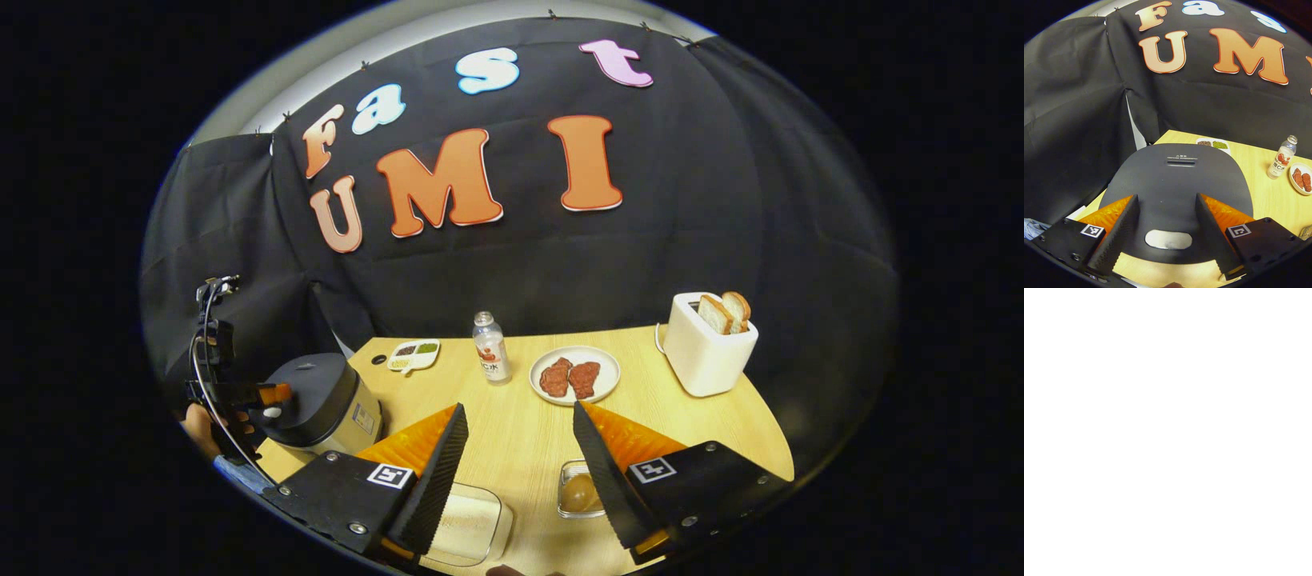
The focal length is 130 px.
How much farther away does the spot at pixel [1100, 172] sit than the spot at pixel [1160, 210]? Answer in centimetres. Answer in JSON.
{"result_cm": 68.5}
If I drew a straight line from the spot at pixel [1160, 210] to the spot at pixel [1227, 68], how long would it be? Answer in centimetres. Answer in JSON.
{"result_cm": 62.2}
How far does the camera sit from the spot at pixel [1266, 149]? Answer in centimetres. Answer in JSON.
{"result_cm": 51.9}
